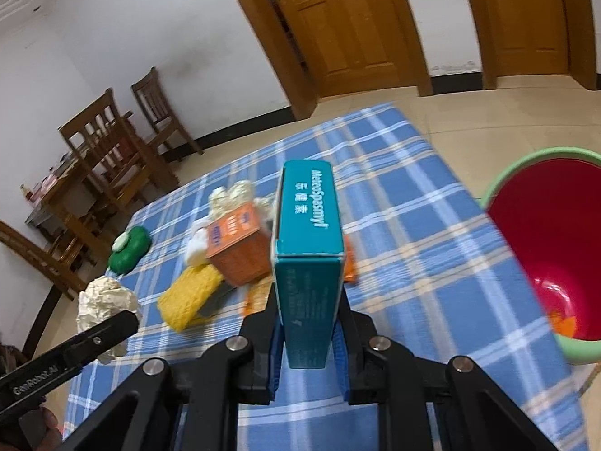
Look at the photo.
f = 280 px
**Question:** What's the teal medicine box's width?
**Answer:** 18 mm.

**Question:** How far away does the teal medicine box sit from the point where this was shot?
**Answer:** 71 mm.

